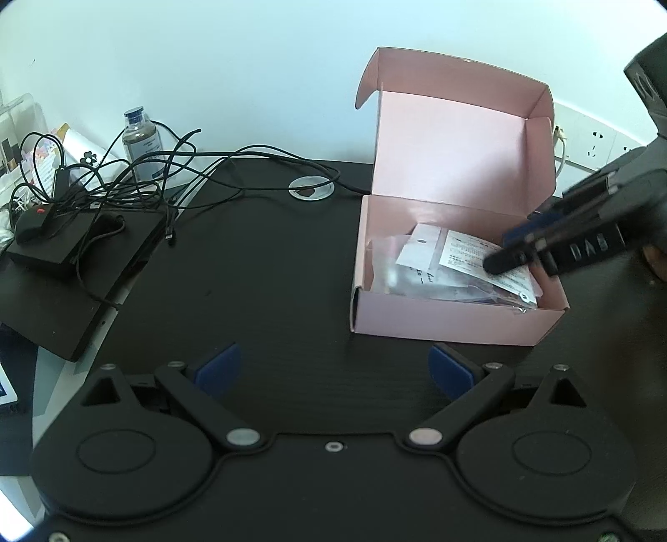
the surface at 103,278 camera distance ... 285 mm.
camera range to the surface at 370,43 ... 336 mm.
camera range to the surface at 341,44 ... 343 mm.
